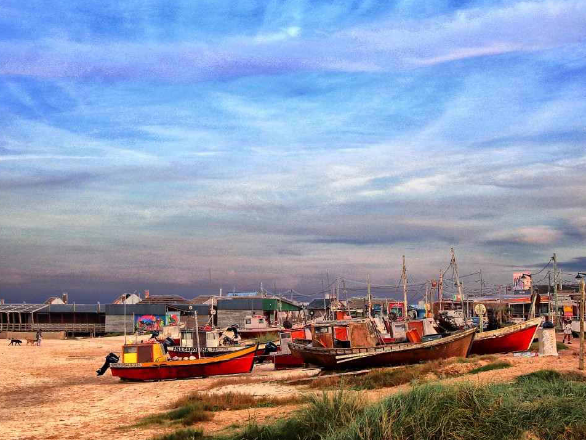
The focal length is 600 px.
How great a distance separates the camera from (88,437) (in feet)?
57.9

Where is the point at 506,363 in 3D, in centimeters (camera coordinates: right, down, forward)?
(857, 578, 2373)

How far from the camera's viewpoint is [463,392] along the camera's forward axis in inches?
476

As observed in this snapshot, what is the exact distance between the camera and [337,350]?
89.5ft

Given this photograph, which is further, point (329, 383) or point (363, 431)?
point (329, 383)

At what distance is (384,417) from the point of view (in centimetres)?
1132

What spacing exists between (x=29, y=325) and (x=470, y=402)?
73.5 metres

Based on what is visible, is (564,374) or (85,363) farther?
(85,363)

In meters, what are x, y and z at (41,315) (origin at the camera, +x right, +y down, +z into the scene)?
(-31.45, 11.93, 77.29)

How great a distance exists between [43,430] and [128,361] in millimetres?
13934

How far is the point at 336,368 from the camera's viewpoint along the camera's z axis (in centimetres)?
2755

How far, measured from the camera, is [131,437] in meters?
16.9

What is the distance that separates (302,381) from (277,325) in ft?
127

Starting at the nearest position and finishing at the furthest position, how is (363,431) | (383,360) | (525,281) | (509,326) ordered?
(363,431) → (383,360) → (509,326) → (525,281)

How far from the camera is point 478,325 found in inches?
1595

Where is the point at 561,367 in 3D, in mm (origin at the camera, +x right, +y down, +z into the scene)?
(9607, 5293, 21056)

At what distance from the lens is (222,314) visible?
75.9m

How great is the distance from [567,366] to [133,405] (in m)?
16.6

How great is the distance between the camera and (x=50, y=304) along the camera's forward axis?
78418mm

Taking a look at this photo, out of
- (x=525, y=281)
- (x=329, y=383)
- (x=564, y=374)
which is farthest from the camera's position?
(x=525, y=281)

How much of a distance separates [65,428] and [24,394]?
12896 mm

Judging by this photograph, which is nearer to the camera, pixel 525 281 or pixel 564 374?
pixel 564 374

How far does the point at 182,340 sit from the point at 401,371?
16.6 meters
